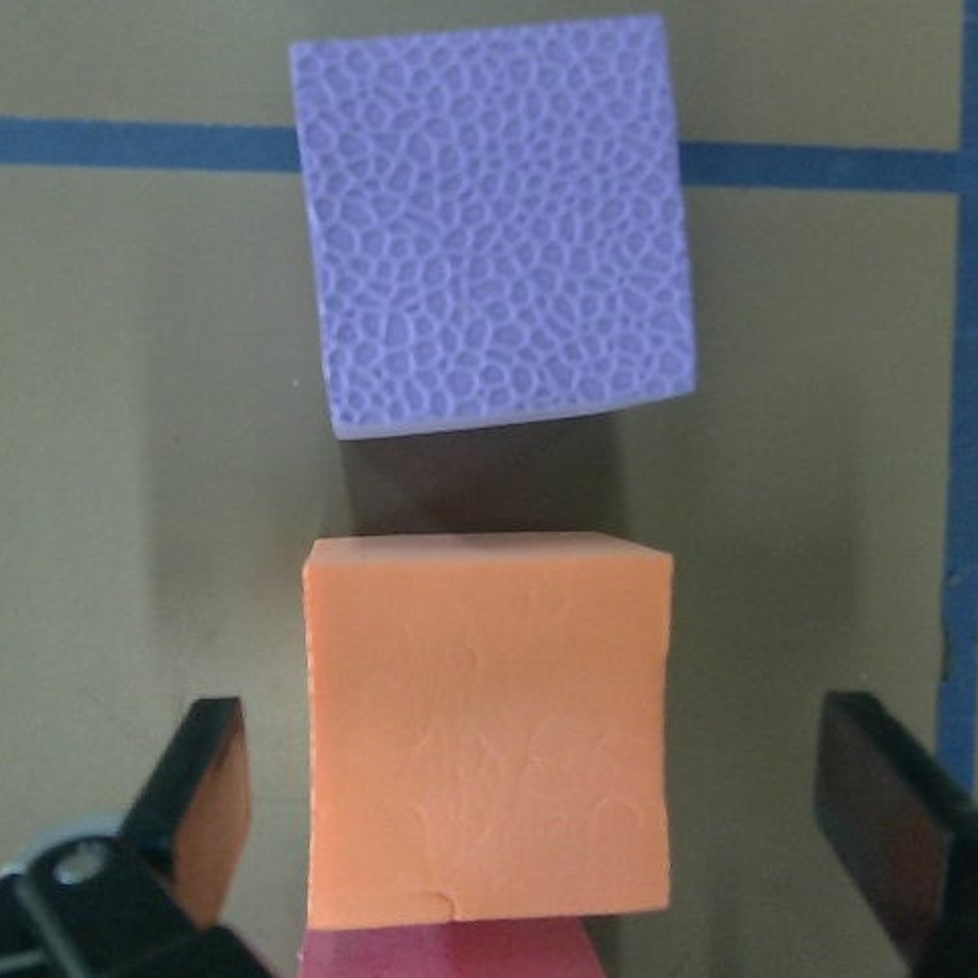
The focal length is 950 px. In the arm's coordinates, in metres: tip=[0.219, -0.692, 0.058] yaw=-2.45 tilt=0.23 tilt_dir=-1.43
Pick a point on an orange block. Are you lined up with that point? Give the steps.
Orange block: at (490, 667)
Going straight down, the gripper lands at: (531, 717)
Offset right in the image ≈ -0.008 m
Offset up in the image ≈ 0.009 m
Image right, in the arm's axes = (cos(yaw), sin(yaw)) = (cos(-2.45), sin(-2.45)) = (-0.770, -0.638)
Image up, in the arm's axes = (-sin(yaw), cos(yaw)) = (0.638, -0.770)
Move = offset right × image right + offset up × image up = -0.008 × (-0.770, -0.638) + 0.009 × (0.638, -0.770) = (0.012, -0.002) m
Target = tip + move = (0.219, -0.692) + (0.012, -0.002) = (0.231, -0.694) m
Length of the move = √(0.012² + (-0.002)²) = 0.012 m
Lined up (within 0.02 m)? 0.012 < 0.02, so yes
